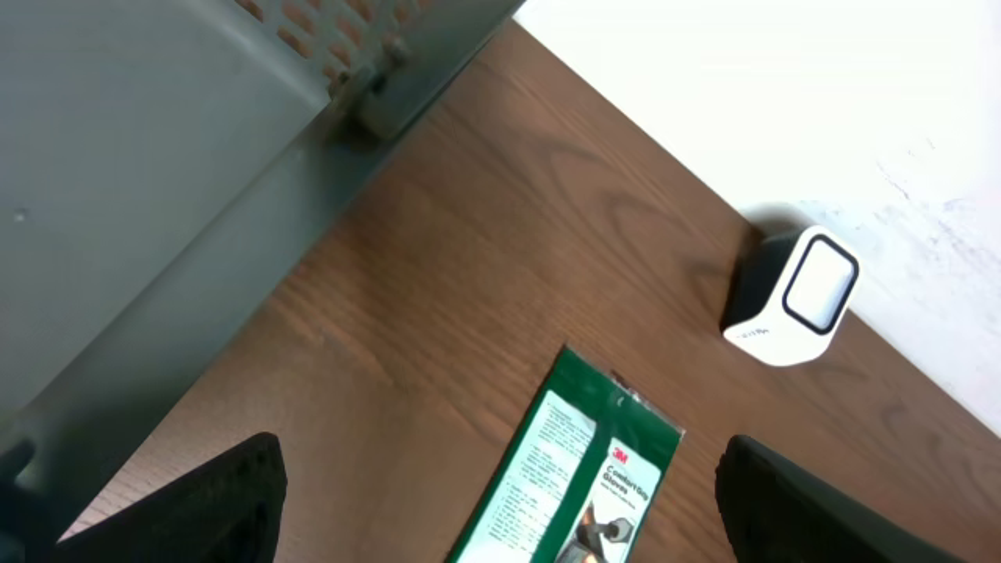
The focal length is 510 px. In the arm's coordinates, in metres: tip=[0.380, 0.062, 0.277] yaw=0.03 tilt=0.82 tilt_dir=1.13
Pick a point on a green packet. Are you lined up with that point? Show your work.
Green packet: at (579, 477)
Where the gripper would land if it went straight down: (316, 426)
Gap right in the image ≈ 0.201 m
Gap up in the image ≈ -0.038 m
Image right, in the arm's axes = (cos(yaw), sin(yaw)) = (cos(0.03), sin(0.03)) = (1.000, 0.030)
Image up, in the arm's axes = (-sin(yaw), cos(yaw)) = (-0.030, 1.000)
Move = gap right * image right + gap up * image up = 0.201 * (1.000, 0.030) + (-0.038) * (-0.030, 1.000) = (0.202, -0.032) m
New position = tip + move = (0.380, 0.062) + (0.202, -0.032) = (0.582, 0.030) m
Distance to move = sqrt(0.202^2 + (-0.032)^2) = 0.205 m
Lined up (within 0.02 m)? 0.205 >= 0.02, so no
